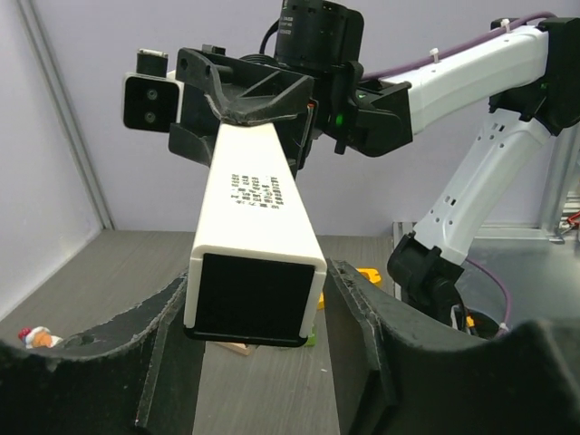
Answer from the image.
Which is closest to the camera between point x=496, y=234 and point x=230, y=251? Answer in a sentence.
Pretty sure it's point x=230, y=251.

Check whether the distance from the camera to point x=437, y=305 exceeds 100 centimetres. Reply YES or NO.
NO

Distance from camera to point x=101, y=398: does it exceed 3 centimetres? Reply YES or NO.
YES

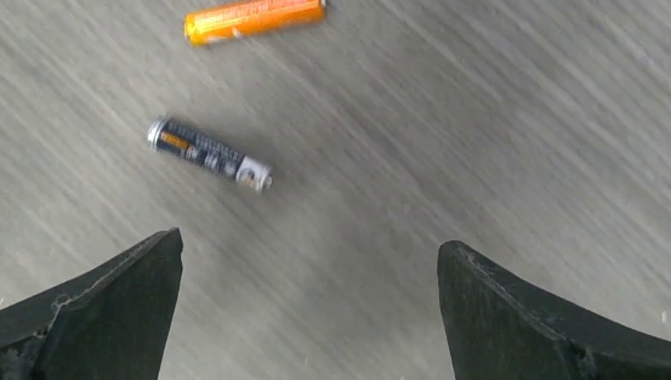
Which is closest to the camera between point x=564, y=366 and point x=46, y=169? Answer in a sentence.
Pretty sure it's point x=564, y=366.

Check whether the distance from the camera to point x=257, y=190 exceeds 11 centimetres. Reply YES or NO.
YES

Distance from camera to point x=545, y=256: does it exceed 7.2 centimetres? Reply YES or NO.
YES

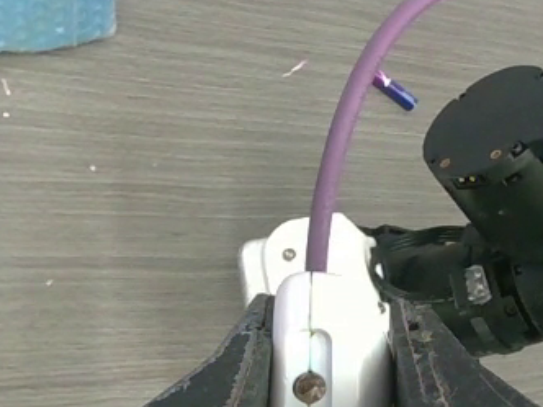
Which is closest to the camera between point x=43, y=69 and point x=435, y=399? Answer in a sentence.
Pretty sure it's point x=435, y=399.

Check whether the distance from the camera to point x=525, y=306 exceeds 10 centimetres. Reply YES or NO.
YES

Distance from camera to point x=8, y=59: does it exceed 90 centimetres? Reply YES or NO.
NO

